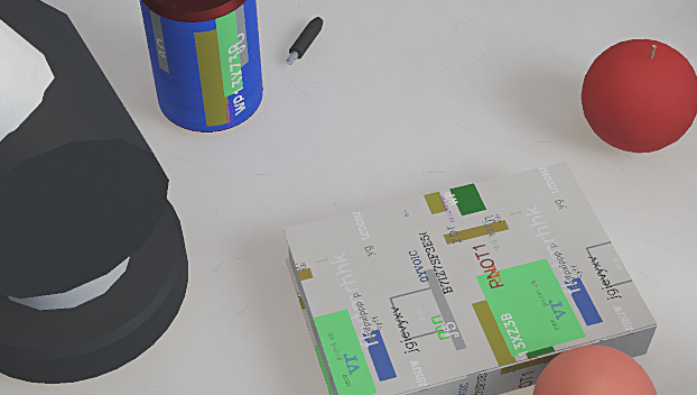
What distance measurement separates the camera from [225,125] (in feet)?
2.522

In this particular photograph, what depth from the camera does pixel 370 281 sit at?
2.169 feet

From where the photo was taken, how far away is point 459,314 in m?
0.647

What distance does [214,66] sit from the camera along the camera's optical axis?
2.375 ft

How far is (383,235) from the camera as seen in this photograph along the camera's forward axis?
0.682m

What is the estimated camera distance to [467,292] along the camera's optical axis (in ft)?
2.154

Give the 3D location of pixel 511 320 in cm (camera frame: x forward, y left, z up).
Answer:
(64.5, -9.3, -7.0)

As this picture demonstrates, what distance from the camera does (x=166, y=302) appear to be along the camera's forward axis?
25.87 inches

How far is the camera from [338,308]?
0.650 meters

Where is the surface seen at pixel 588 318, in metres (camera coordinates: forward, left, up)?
(0.646, -0.137, -0.069)

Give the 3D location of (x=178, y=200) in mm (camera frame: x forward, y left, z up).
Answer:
(739, 111, -2)

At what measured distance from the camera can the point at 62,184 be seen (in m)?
0.544
